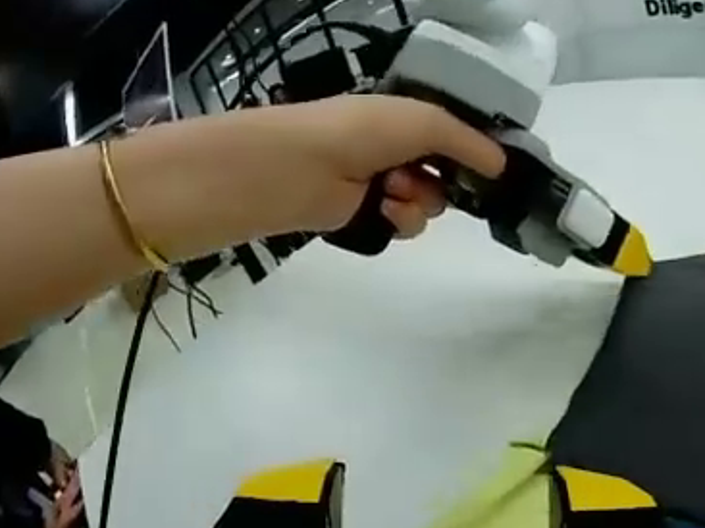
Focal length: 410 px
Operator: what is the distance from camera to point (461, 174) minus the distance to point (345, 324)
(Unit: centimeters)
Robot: -15.1 centimeters
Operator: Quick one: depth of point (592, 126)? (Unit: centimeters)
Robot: 51.1 centimeters
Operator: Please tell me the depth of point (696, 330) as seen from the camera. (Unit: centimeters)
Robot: 16.0 centimeters
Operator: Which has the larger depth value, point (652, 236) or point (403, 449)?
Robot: point (652, 236)
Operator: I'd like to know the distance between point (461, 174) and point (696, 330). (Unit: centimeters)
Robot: 15.6 centimeters
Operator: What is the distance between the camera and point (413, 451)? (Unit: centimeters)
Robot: 19.7 centimeters
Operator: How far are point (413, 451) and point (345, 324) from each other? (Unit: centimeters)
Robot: 14.7 centimeters
